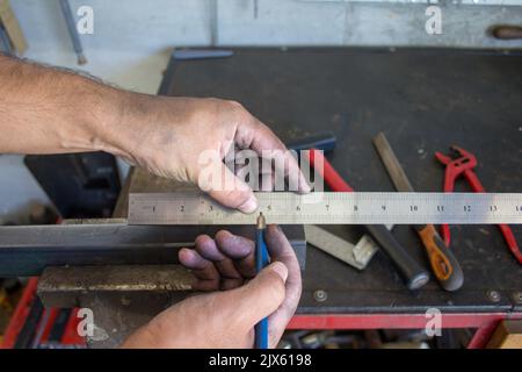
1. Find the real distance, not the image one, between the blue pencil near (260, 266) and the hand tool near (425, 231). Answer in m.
0.245
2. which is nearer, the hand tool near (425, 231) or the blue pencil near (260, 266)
blue pencil
